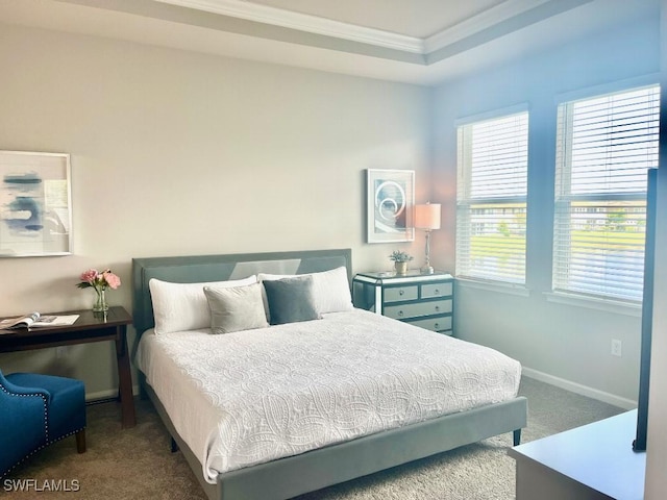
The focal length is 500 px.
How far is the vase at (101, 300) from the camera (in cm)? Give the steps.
Edge pixels: (100, 288), (100, 312)
Real size ≈ 17.1 cm
Size in pixels = 312 − 288 = 24 px
Distance = focal length × real size / size in pixels = 500 × 17.1 / 24 = 356.2 cm
